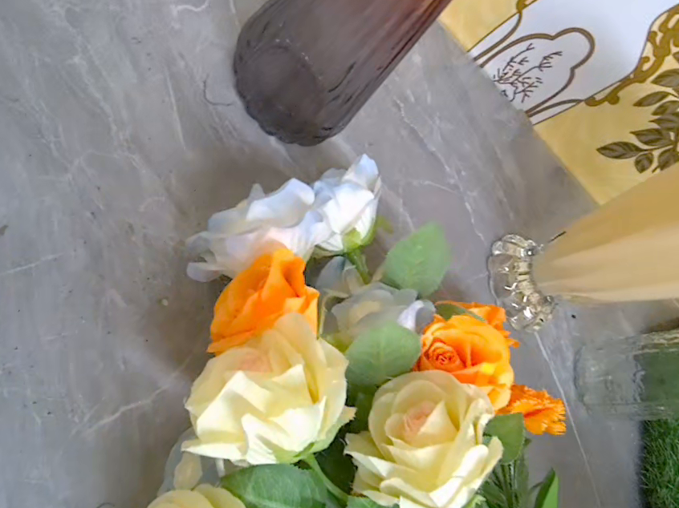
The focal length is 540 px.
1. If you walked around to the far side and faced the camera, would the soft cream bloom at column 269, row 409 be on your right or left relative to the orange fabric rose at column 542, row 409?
right
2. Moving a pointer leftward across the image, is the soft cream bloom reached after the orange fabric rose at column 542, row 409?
yes
